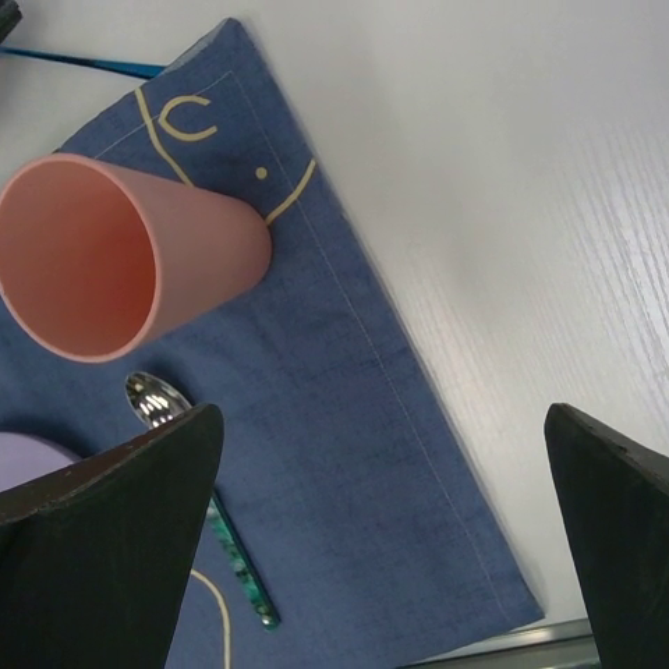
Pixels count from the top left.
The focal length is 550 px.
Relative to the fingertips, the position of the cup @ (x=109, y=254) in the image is higher.
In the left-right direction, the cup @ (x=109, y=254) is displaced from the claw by 14.9 cm to the left.
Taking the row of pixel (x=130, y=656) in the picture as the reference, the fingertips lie above it.
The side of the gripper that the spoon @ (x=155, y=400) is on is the left.
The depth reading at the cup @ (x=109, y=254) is 29.0 cm.
